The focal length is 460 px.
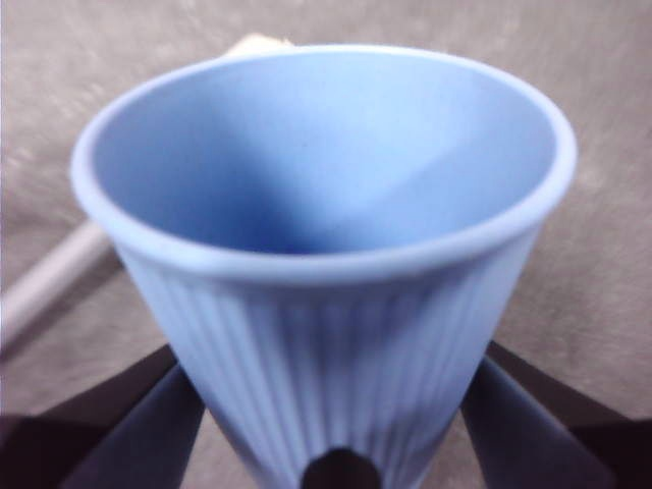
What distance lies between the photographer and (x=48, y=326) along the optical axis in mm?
221

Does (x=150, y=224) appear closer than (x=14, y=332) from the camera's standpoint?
Yes

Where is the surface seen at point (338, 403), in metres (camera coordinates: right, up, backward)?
(0.001, -0.025, -0.071)

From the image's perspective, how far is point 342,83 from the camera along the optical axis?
111 mm

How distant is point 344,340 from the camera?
0.060 meters

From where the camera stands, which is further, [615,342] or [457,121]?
[615,342]

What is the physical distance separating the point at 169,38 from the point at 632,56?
1.144 feet

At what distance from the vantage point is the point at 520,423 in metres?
0.083

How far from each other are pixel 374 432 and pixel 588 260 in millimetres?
184

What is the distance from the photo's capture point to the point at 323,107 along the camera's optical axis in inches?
4.49

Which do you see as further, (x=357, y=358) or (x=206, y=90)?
(x=206, y=90)

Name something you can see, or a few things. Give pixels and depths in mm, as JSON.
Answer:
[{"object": "cup", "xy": [326, 286], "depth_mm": 51}]

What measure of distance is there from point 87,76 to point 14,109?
0.056 m

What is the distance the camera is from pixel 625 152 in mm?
262

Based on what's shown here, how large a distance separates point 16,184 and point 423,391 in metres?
0.303

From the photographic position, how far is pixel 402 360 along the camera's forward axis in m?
0.065

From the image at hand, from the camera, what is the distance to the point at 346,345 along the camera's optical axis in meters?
0.060

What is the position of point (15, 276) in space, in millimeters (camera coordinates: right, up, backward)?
(-167, -18, -241)
